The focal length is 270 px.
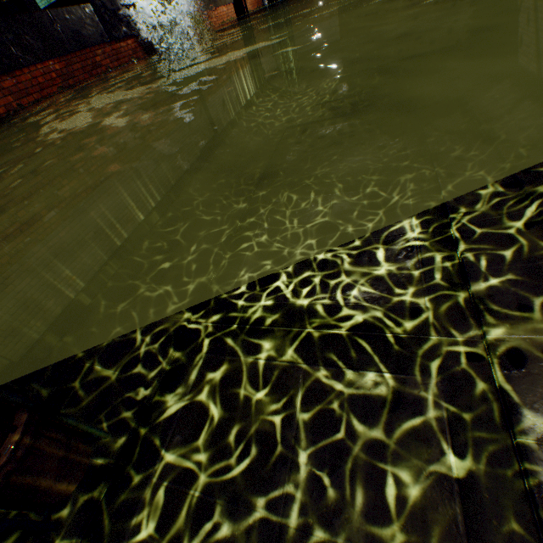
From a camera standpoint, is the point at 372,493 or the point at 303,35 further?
the point at 303,35

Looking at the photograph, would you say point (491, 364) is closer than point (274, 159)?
Yes

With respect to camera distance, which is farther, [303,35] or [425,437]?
[303,35]

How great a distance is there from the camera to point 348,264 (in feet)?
18.8

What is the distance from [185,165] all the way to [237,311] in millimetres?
6254

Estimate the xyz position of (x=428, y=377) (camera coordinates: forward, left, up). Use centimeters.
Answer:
(372, -215, -145)

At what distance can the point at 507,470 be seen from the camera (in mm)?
2854

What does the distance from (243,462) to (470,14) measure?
50.6ft

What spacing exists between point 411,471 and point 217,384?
9.78 ft

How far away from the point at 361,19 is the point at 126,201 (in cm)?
1139

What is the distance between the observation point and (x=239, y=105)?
13055mm

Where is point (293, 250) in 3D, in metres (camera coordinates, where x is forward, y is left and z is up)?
(6.54, -0.54, 0.50)

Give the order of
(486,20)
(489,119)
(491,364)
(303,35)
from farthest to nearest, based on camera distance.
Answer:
(303,35), (486,20), (489,119), (491,364)

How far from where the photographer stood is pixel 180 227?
767cm

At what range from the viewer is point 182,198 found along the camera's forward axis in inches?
334

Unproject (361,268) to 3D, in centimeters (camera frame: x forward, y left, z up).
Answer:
(555, -185, 6)

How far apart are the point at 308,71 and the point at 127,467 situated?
22.3 metres

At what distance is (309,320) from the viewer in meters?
4.84

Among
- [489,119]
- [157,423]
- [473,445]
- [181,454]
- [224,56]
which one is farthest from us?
[224,56]

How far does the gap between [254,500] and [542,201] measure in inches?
256

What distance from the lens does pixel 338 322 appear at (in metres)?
4.64

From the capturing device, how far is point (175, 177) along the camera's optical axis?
8.76 metres

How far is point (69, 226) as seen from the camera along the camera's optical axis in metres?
5.71
